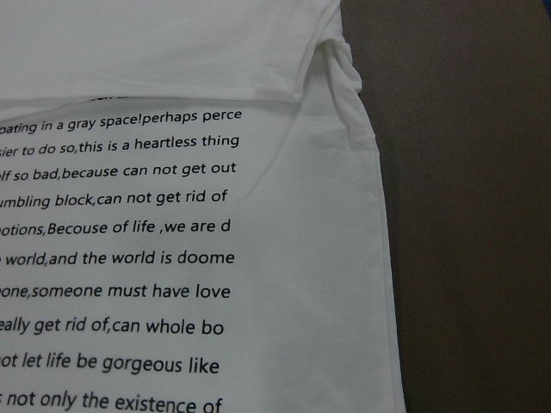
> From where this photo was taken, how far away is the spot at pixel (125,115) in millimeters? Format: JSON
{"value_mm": 318}
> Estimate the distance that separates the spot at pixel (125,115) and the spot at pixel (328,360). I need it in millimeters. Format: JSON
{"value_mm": 237}
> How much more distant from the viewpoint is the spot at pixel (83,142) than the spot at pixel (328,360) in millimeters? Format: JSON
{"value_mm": 80}
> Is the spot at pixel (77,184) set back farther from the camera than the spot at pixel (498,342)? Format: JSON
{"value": true}
